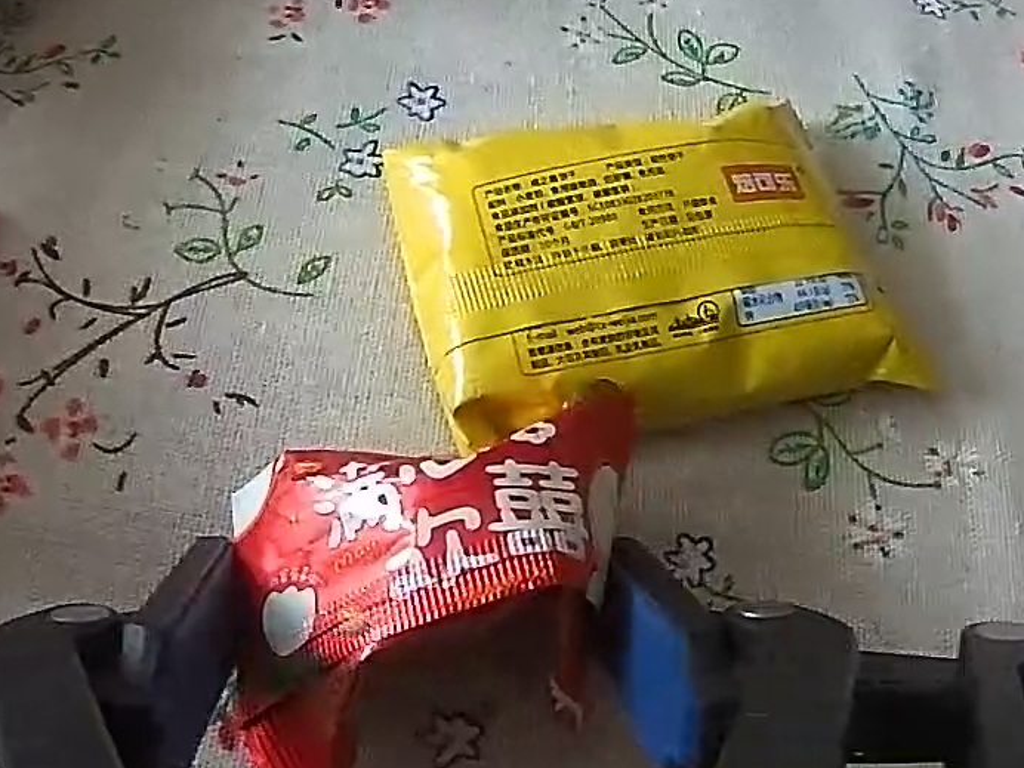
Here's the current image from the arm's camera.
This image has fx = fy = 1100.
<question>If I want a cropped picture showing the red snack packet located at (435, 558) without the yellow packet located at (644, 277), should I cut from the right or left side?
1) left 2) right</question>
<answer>2</answer>
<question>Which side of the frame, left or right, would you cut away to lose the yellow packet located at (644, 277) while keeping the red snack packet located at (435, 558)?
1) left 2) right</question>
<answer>2</answer>
